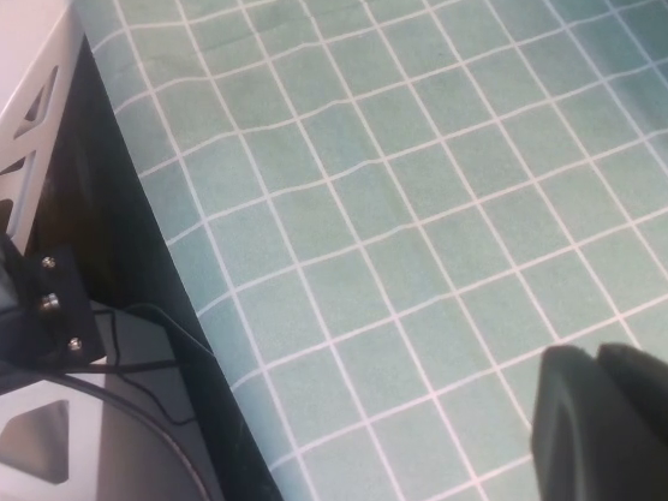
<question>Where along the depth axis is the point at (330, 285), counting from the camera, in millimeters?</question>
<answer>348mm.</answer>
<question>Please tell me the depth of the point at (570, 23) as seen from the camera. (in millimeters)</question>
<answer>430mm.</answer>
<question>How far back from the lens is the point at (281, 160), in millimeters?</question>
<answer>373mm.</answer>
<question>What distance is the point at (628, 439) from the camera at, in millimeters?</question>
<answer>80mm.</answer>
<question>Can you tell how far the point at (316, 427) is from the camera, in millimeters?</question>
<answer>322mm.</answer>
